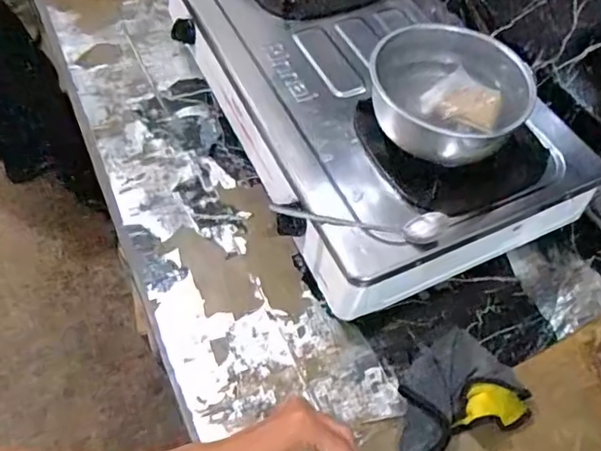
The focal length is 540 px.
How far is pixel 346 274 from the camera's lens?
1.929 feet

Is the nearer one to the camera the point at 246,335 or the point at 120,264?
the point at 246,335

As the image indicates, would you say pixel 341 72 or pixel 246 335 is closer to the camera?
pixel 246 335

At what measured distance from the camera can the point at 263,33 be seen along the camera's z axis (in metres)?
0.82

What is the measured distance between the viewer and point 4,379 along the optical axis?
1412 mm

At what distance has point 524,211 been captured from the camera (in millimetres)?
621

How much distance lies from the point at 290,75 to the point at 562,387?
1.755 ft

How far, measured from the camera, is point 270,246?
739 mm

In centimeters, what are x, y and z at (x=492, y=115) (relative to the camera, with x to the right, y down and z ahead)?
(23.4, -13.4, 63.7)

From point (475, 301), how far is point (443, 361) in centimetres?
12.0

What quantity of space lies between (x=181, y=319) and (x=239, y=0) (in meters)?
0.52

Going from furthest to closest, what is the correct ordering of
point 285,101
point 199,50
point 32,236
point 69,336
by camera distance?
point 32,236, point 69,336, point 199,50, point 285,101

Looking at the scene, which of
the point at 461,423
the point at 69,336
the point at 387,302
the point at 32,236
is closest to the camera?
the point at 461,423

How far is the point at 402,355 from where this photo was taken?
64.0 centimetres

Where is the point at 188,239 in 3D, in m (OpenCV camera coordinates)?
(-0.147, 0.018, 0.749)

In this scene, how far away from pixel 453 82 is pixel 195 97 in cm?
43.3

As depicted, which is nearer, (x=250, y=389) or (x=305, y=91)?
(x=250, y=389)

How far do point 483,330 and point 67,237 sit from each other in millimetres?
1320

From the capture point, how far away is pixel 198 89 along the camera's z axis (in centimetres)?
90.7

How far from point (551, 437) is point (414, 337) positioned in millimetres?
186

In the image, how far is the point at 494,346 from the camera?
644mm

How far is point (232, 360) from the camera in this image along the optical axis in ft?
2.13

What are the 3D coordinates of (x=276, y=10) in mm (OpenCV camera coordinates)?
(-35, -330, 842)
